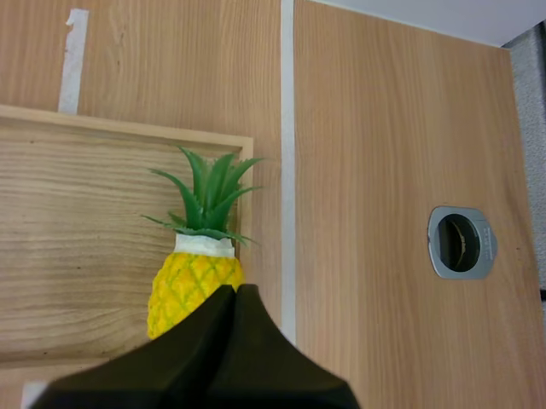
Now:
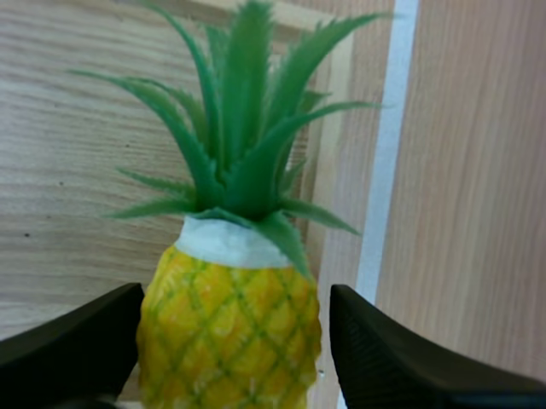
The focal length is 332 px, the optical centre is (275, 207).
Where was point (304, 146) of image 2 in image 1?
[235, 204]
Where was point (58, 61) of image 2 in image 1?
[97, 173]
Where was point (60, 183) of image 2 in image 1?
[98, 237]
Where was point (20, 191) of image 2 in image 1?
[75, 243]
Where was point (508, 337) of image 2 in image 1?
[394, 315]
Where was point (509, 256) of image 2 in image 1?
[382, 259]
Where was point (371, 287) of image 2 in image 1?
[291, 286]
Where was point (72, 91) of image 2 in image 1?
[104, 187]
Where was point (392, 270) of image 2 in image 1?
[303, 275]
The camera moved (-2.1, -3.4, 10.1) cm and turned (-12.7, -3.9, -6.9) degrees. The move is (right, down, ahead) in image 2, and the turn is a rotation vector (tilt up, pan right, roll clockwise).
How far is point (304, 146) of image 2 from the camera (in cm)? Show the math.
Match in image 1: (235, 204)
Lens distortion: small
Without the rotation = (235, 204) rotated by (12.7, 3.9, 6.9) degrees = (262, 126)
Parallax in x = 262 - 304 = -42 px
Pixels from centre = 262 - 275 = -13 px
Depth = (focal length * move right - pixels from centre * move ahead) / parallax = (332 * (-2.1) - (-13) * 10.1) / (-42) = (-697.2 - (-131.3)) / (-42) = -565.9 / (-42) = 13.5 cm
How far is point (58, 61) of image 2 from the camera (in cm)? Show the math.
Match in image 1: (97, 173)
Lens distortion: small
Without the rotation = (97, 173) rotated by (12.7, 3.9, 6.9) degrees = (126, 77)
Parallax in x = 126 - 58 = 68 px
Pixels from centre = 126 - 275 = -149 px
Depth = (focal length * move right - pixels from centre * move ahead) / parallax = (332 * (-2.1) - (-149) * 10.1) / 68 = (-697.2 - (-1504.9)) / 68 = 807.7 / 68 = 11.9 cm
